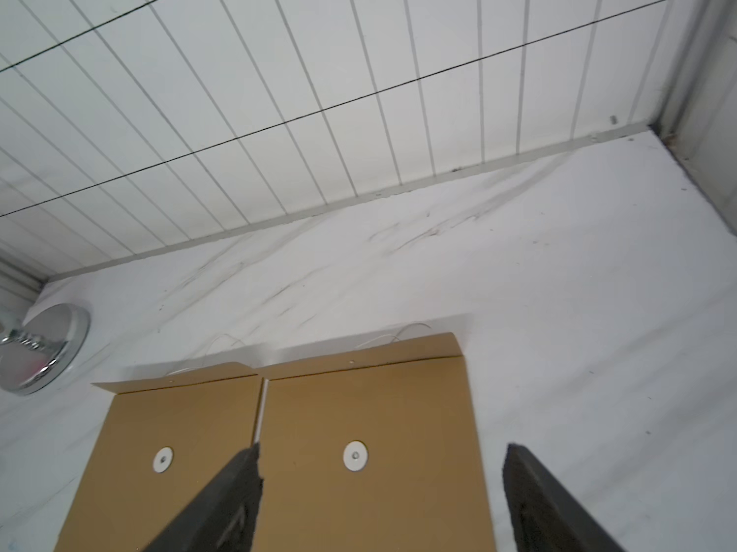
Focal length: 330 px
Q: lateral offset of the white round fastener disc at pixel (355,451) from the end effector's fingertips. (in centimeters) 2.8 to the left
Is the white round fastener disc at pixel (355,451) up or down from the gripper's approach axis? down
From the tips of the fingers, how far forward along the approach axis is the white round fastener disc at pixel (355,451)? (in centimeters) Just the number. 16.9
